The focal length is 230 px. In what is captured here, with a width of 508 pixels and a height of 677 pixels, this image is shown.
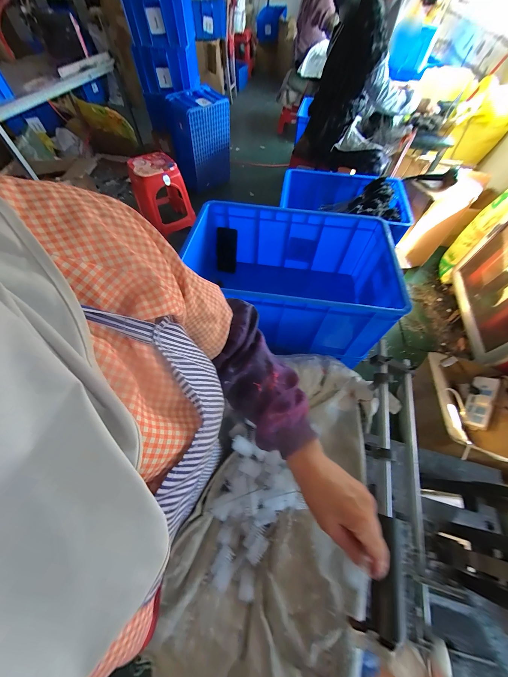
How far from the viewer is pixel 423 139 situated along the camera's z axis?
1368 mm

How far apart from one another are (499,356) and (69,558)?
4.902 feet

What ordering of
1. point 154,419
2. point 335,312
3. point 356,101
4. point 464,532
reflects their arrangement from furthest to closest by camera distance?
point 356,101, point 335,312, point 464,532, point 154,419

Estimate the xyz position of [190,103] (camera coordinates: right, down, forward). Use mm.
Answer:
(-503, -1858, 1802)

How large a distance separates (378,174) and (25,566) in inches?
70.71

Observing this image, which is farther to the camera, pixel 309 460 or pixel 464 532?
pixel 464 532

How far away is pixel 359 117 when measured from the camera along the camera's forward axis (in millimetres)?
1438

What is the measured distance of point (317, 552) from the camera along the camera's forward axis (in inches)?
15.12

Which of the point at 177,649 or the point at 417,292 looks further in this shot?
the point at 417,292

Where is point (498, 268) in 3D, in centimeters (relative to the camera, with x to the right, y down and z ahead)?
(134.3, -38.7, 125.3)

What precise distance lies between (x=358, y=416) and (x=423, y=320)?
51.11 inches

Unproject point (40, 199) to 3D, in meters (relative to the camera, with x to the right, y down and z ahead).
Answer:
(-0.147, -0.095, 0.156)

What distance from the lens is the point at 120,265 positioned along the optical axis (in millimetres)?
170

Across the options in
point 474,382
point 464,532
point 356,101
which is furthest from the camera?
point 356,101

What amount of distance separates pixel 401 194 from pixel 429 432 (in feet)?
3.77

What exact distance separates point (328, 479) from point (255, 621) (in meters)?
0.28

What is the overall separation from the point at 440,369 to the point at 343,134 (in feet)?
4.68

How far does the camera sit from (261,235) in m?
0.88

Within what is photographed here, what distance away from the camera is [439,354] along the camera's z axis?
106.5 cm

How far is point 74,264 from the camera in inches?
6.01

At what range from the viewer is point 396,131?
54.48 inches

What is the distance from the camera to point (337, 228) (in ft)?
2.66

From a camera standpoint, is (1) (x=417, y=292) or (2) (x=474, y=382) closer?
(2) (x=474, y=382)
